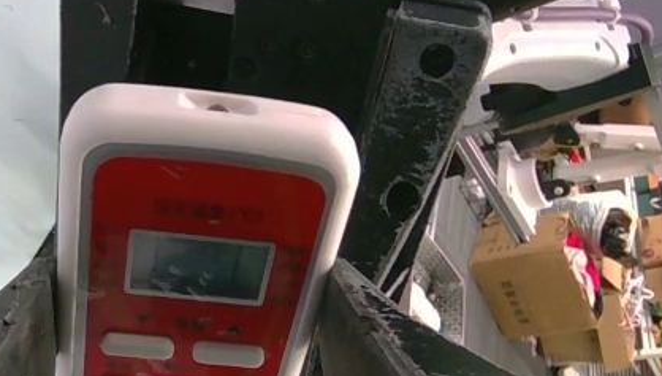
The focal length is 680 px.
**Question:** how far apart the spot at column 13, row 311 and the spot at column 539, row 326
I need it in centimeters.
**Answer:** 366.3 centimeters.

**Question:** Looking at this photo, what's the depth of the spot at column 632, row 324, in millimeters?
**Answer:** 3891 millimeters.

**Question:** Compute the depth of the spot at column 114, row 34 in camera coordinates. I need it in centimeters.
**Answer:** 16.3 centimeters.

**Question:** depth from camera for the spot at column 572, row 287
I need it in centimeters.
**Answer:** 336.0 centimeters.

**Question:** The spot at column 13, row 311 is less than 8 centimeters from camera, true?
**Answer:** Nope.

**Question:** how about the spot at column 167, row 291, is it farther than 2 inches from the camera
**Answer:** Yep.

